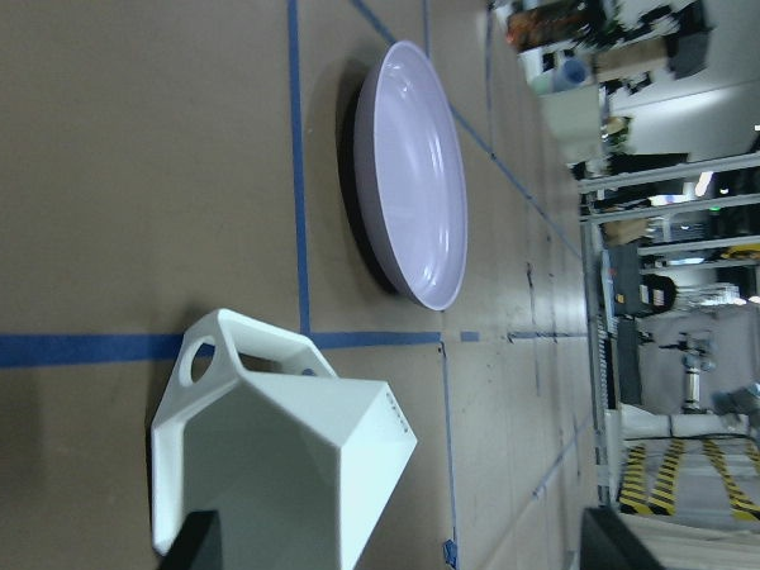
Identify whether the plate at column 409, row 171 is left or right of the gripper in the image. right
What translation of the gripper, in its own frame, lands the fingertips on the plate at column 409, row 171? 0.029 m right / 0.132 m up / 0.323 m forward.
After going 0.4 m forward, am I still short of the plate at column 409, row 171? No.
